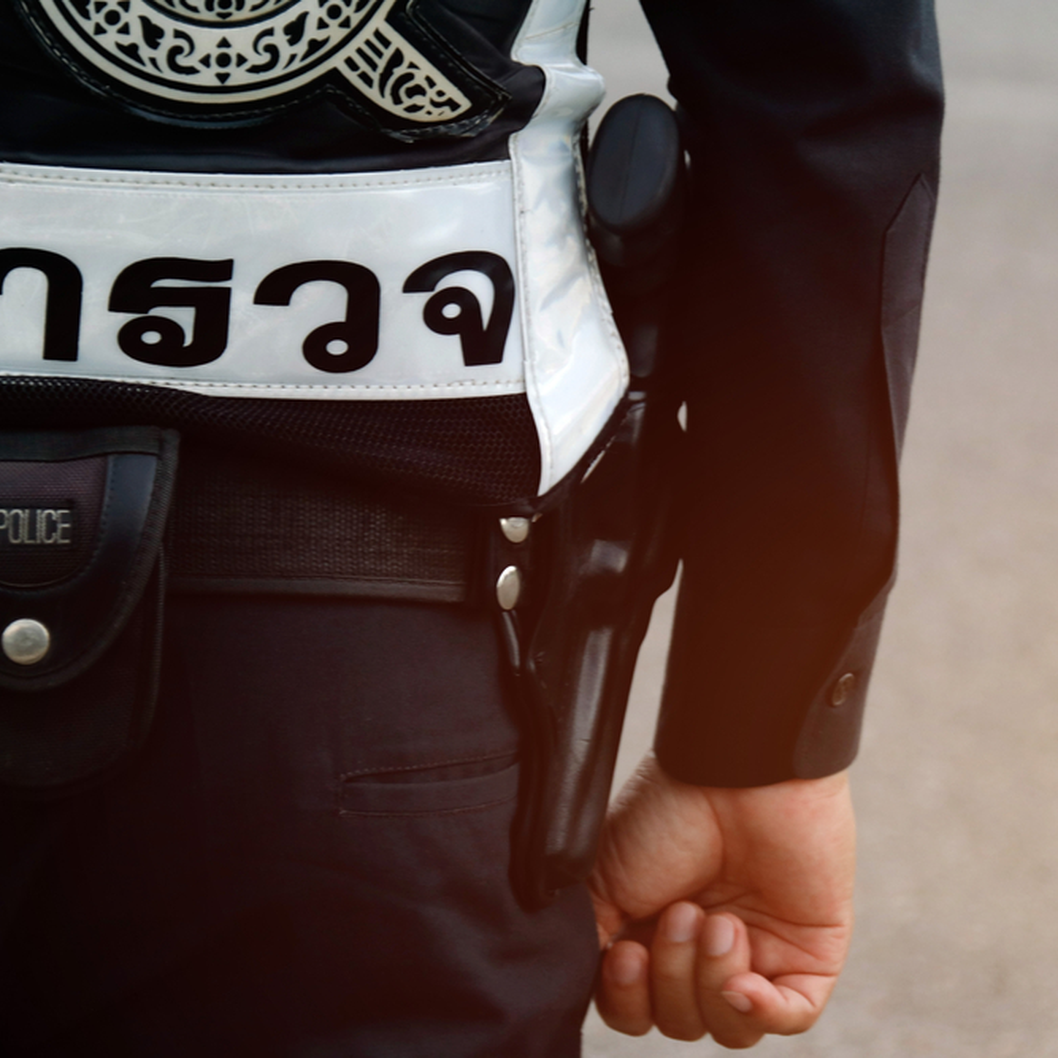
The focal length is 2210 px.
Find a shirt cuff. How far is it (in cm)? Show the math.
Location: (763, 698)
Endpoints: (657, 725), (871, 671)
Apparent size = √((871 - 657)² + (725 - 671)²) = 221 px
Real size ≈ 11.0 cm
Distance = focal length · real size / apparent size = 2210 · 11.0 / 221 = 110.0 cm
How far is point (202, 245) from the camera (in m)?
0.92
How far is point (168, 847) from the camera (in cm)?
90.5
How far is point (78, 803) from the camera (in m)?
0.90
